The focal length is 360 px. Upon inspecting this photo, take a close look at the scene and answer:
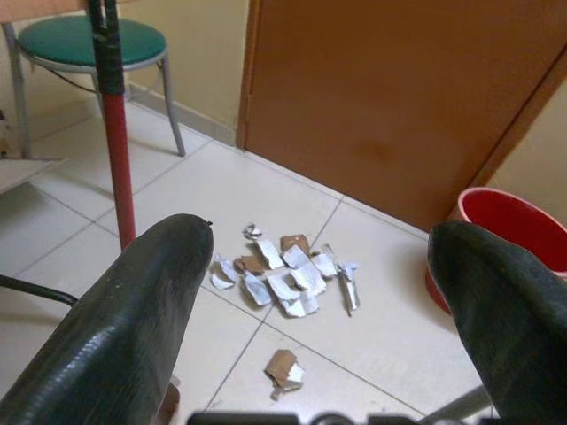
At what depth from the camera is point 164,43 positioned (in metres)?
0.986

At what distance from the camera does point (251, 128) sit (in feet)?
4.288

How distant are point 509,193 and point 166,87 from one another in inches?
41.86

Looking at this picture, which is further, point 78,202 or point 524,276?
point 78,202

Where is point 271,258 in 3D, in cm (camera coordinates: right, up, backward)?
(-4.2, -12.4, -101.2)

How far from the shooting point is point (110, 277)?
0.067m

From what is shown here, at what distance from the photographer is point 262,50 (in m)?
1.115

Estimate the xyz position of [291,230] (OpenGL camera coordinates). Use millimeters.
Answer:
(14, -51, -1121)

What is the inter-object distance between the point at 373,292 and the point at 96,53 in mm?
888

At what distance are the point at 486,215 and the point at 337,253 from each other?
0.442 metres

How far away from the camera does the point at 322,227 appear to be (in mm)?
1156

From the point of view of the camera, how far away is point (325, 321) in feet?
3.016

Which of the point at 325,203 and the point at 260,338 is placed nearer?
the point at 260,338

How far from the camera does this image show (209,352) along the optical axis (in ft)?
2.687

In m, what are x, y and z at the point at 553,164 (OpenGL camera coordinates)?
(0.704, 0.133, -0.940)

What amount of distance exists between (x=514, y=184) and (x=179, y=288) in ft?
3.784

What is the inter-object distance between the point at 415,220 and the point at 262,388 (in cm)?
75.0

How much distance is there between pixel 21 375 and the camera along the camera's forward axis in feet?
0.181

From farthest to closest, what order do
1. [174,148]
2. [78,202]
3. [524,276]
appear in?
[174,148] > [78,202] > [524,276]

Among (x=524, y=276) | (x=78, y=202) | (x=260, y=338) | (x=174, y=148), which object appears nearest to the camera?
(x=524, y=276)

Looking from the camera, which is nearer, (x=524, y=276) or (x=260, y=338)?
(x=524, y=276)

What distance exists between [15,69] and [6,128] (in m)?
0.271

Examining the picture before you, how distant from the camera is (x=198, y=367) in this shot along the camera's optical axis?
0.793 m
